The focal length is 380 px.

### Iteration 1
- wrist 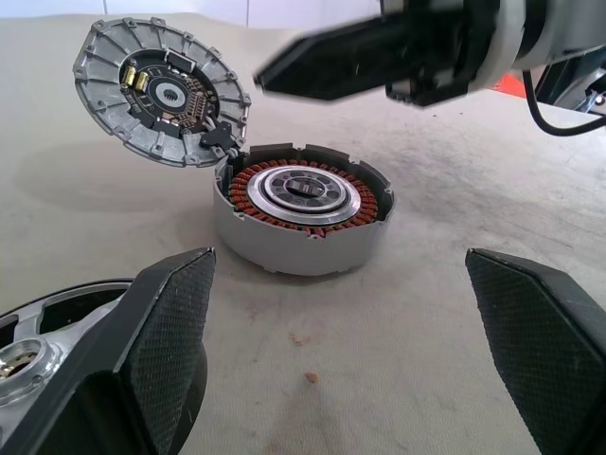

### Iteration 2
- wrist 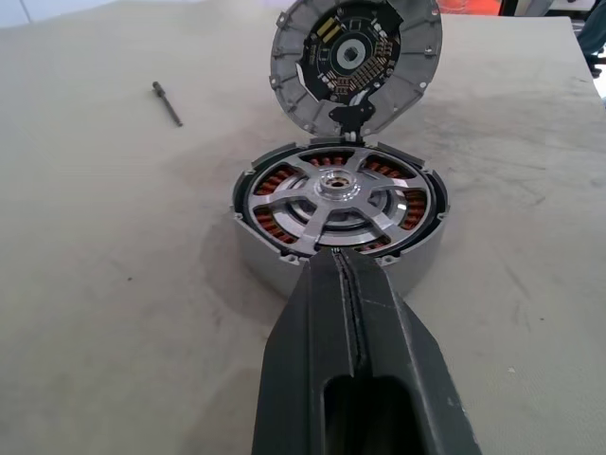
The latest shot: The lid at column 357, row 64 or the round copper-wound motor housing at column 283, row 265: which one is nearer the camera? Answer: The round copper-wound motor housing.

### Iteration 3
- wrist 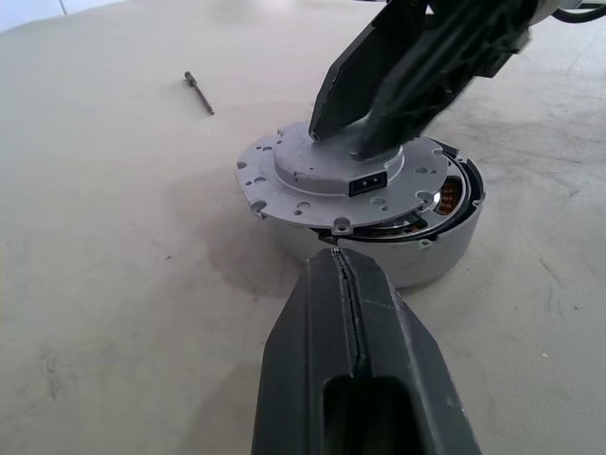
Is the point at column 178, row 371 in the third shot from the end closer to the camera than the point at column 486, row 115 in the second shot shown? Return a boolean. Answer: True

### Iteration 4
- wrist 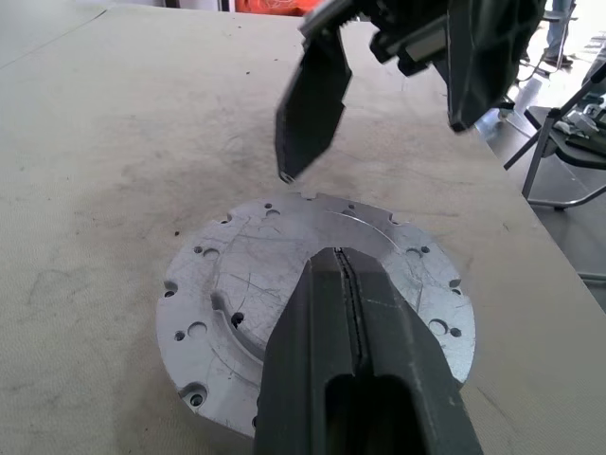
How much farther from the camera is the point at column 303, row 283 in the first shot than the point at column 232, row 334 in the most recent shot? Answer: 7.3 cm.
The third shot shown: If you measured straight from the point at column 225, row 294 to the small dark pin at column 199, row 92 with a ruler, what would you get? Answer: 21.4 cm.
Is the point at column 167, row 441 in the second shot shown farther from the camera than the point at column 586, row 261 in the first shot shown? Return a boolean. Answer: False
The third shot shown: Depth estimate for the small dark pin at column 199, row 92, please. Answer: 30.8 cm.
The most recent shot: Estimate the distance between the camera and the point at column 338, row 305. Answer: 6.8 cm.
